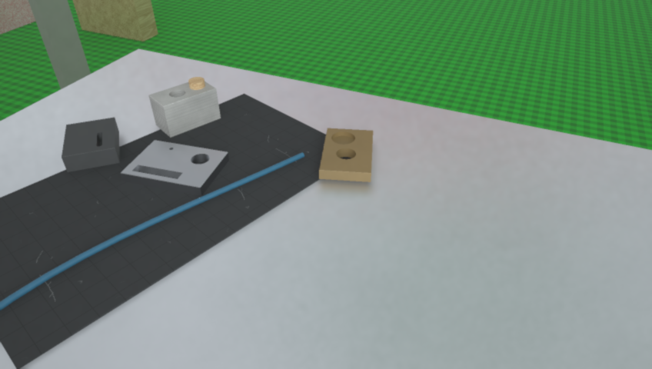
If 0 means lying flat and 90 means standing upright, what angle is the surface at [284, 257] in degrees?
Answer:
0°
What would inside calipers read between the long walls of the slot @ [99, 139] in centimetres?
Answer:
0.6 cm
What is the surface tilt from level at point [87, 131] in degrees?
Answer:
0°
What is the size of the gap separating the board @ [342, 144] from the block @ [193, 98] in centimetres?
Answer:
14.9 cm
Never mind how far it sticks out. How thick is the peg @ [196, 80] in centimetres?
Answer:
2.0 cm
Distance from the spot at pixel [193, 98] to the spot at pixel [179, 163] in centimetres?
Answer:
10.3 cm
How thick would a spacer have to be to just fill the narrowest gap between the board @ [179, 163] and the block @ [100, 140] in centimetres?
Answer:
2.4 cm
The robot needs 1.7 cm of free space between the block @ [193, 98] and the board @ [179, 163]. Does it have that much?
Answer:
yes
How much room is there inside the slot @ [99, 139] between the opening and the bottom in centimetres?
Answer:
1.1 cm
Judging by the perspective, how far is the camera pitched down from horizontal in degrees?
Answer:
38°
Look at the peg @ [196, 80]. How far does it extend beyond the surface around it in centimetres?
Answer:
0.9 cm
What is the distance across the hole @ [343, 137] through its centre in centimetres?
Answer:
2.9 cm
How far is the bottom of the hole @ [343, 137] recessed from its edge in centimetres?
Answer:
0.6 cm
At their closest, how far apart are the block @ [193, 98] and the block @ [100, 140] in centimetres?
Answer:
4.6 cm
